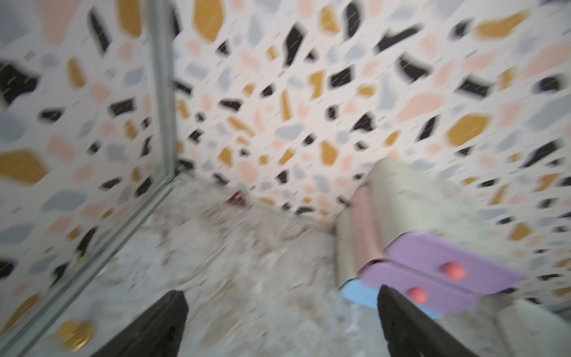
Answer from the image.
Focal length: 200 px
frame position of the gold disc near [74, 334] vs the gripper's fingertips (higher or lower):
lower
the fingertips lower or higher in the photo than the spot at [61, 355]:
higher
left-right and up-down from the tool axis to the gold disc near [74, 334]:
27.8 centimetres left and 19.8 centimetres down
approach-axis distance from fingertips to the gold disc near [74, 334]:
9.3 centimetres
